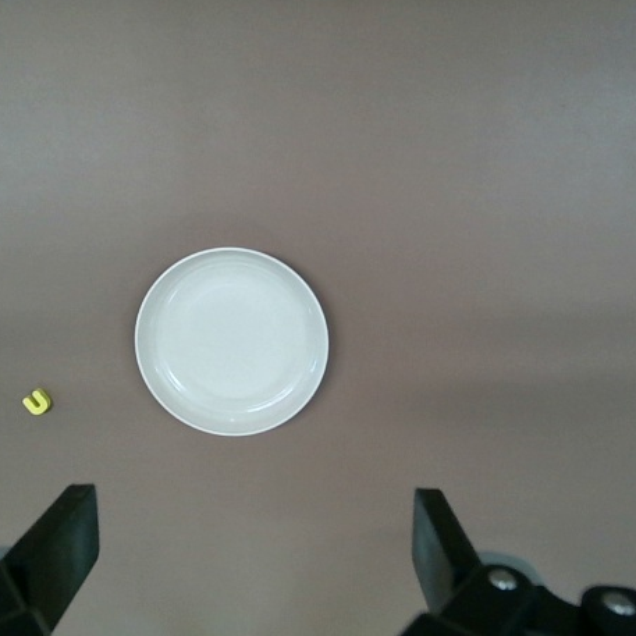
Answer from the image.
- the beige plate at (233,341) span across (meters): 0.20
